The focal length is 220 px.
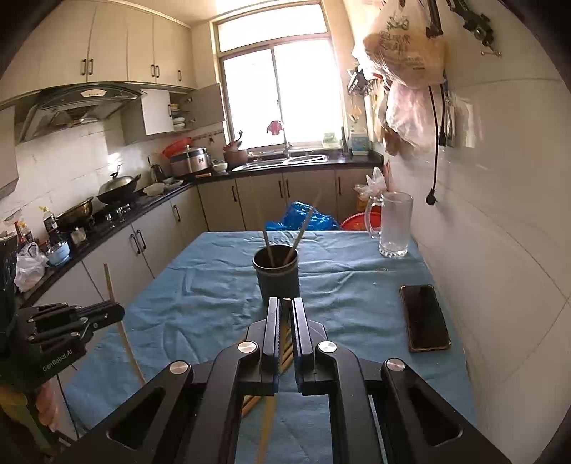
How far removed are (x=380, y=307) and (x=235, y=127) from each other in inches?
85.71

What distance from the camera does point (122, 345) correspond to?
329mm

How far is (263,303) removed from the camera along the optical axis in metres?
0.42

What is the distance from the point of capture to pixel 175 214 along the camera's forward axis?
4.651ft

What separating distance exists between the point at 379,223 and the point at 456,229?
0.49 m

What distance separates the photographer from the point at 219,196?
166.9cm

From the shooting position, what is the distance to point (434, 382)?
212 mm

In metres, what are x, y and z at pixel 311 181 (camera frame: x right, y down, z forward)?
(0.211, -0.452, 1.469)

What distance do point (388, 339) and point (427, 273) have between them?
22.0 cm

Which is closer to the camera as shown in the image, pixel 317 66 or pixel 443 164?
pixel 443 164

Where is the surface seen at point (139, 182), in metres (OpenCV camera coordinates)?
(-1.261, -0.570, 1.597)

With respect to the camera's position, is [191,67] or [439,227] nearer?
[439,227]

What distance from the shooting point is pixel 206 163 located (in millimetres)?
1648

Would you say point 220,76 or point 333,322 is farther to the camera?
point 220,76

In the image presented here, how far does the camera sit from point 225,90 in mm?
1761

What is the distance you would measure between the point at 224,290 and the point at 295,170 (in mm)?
1186

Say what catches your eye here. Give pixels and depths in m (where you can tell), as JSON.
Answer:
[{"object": "dark phone", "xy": [425, 318], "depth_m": 0.312}, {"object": "glass mug", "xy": [393, 225]}]

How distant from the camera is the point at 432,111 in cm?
45.0
